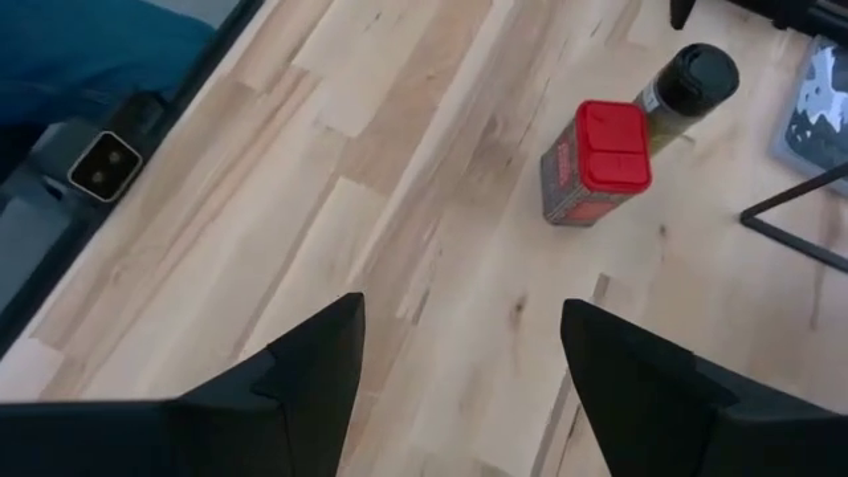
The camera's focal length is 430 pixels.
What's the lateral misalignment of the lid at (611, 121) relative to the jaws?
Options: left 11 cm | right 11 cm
right 11 cm
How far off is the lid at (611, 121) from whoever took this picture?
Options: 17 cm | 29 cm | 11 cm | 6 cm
29 cm
